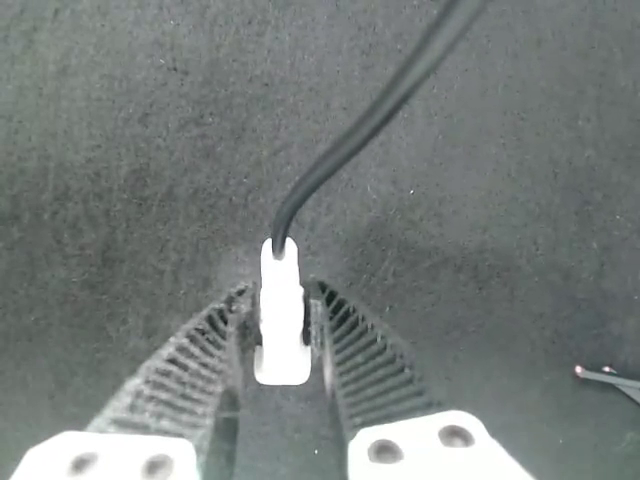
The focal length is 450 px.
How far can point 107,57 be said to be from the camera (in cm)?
16.5

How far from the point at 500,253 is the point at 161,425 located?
0.132m

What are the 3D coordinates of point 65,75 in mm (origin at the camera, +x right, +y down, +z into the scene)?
(-96, -60, 164)

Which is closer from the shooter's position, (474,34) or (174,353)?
(174,353)

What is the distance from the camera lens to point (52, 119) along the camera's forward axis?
0.537 feet

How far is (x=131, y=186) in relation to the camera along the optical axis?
0.164 metres

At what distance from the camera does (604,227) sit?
0.171 metres

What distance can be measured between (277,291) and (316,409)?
65 mm

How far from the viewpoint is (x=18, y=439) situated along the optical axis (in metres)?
0.163

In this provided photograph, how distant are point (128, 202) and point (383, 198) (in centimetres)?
9.3

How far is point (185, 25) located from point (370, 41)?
68 mm

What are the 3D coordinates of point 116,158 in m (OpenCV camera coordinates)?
(-0.078, -0.030, 0.164)

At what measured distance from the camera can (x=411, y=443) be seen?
0.250 feet

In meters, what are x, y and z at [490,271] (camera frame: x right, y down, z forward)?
(0.060, 0.012, 0.169)

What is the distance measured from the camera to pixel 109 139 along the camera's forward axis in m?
0.164

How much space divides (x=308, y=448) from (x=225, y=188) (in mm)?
100

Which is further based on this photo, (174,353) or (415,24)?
(415,24)

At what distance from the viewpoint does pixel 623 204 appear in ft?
0.562

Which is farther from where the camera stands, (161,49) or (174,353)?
(161,49)

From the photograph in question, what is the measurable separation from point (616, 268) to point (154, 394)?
16.6cm

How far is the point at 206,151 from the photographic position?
0.166 metres
